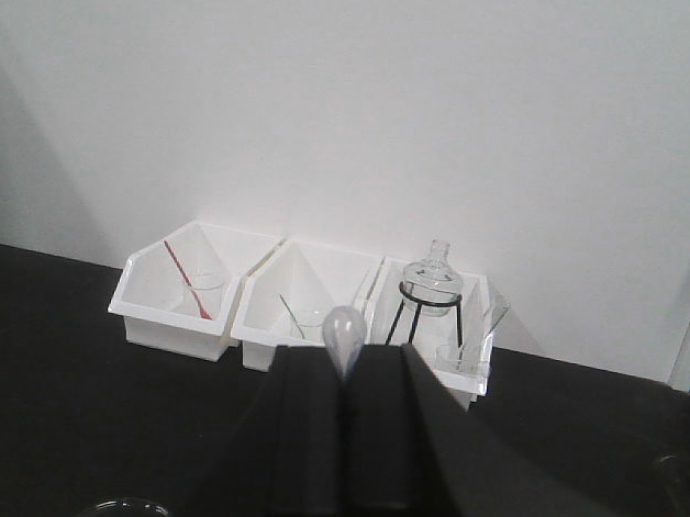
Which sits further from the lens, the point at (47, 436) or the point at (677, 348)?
point at (677, 348)
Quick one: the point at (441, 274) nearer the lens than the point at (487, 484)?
No
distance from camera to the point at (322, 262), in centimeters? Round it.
85
